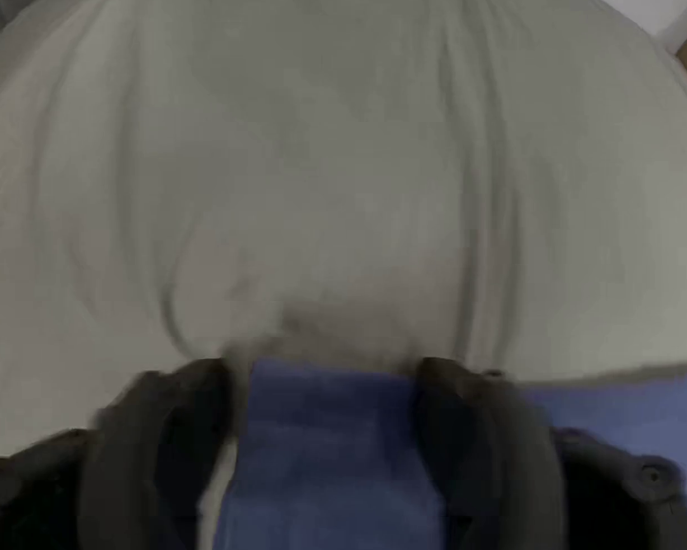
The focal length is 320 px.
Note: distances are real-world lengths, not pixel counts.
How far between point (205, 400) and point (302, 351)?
0.04 meters

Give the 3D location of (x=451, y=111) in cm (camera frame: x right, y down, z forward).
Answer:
(5.3, -7.7, 13.4)

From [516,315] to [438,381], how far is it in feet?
0.14

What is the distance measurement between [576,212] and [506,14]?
0.606 feet

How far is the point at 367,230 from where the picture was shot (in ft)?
0.38

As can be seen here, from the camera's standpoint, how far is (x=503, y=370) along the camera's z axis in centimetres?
10.4

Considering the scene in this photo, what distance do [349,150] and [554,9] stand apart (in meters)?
0.30

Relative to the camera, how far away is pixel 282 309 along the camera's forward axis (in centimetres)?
10.5

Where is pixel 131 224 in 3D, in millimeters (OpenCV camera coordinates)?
(-86, -18, 109)

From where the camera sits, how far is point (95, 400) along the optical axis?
0.299 ft

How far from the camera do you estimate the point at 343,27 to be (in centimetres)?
14.9

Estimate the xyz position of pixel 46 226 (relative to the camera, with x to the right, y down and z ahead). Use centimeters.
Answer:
(-14.0, -1.8, 10.6)

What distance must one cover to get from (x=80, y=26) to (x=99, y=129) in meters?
0.18

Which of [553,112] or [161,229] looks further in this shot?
[553,112]

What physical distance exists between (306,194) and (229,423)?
0.295 feet

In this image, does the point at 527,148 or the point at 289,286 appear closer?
the point at 289,286

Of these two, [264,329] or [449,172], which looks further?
[449,172]

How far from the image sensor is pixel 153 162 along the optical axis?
0.384 ft

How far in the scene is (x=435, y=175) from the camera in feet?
0.40

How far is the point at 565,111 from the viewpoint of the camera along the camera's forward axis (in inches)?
5.66

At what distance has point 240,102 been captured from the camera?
12.8cm
